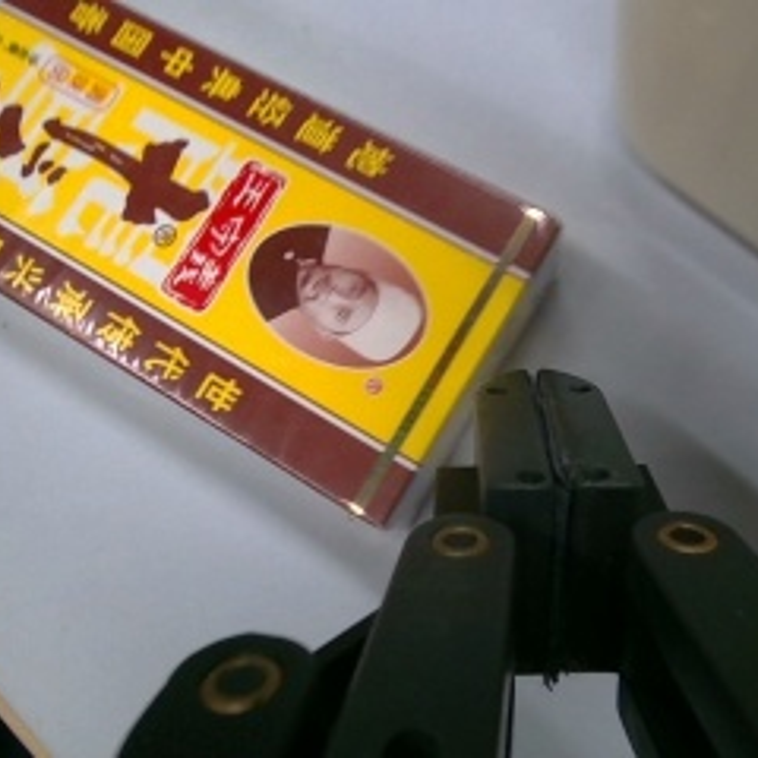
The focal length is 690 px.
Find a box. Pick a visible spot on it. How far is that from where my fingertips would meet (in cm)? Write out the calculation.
Where the fingertips would meet: at (530, 419), depth ≈ 11.2 cm
Box: at (288, 270), depth ≈ 11.7 cm
Forward = object depth - fingertip depth = 11.7 - 11.2 = 0.5 cm
Right of the fingertips ≈ -4.1 cm
Down from the fingertips ≈ -2.5 cm
Distance = √(forward² + right² + down²) = √(0.5² + (-4.1)² + (-2.5)²) = 4.8 cm
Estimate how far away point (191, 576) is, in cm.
13.2
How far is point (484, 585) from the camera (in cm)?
6.2
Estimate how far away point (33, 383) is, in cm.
14.2
